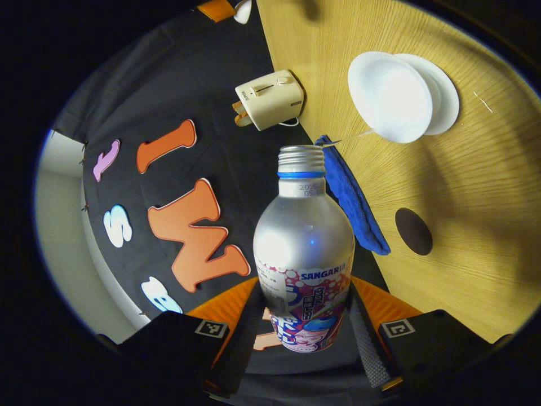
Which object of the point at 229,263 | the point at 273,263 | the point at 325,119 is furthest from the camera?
the point at 229,263

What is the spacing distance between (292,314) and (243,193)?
47.4 centimetres

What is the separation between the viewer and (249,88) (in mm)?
355

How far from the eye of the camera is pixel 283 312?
98 mm

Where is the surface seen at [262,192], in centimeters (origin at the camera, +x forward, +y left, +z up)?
(53.9, 2.3, 3.7)

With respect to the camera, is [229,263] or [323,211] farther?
[229,263]

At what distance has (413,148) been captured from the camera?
14.4 centimetres

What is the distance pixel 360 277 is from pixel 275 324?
47.3 cm

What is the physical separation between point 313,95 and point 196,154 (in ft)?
1.48

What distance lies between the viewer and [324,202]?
9.5 centimetres

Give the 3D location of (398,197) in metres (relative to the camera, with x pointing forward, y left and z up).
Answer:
(0.221, -0.190, 0.010)

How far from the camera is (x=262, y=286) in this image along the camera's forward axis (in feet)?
0.35

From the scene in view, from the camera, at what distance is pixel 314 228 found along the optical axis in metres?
0.09

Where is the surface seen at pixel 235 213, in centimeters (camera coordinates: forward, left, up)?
(53.4, 10.7, -3.7)

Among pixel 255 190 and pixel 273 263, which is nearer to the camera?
pixel 273 263

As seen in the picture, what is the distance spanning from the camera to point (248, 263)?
0.51 m

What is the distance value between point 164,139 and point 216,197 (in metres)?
0.39

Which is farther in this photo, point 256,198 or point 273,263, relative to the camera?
point 256,198

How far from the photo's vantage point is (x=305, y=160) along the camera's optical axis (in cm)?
9.1

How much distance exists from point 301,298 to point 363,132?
27.4cm

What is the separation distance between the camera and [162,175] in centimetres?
59.7

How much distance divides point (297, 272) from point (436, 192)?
18.3cm

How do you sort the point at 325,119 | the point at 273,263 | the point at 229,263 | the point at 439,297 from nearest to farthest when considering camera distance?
the point at 273,263 → the point at 439,297 → the point at 325,119 → the point at 229,263
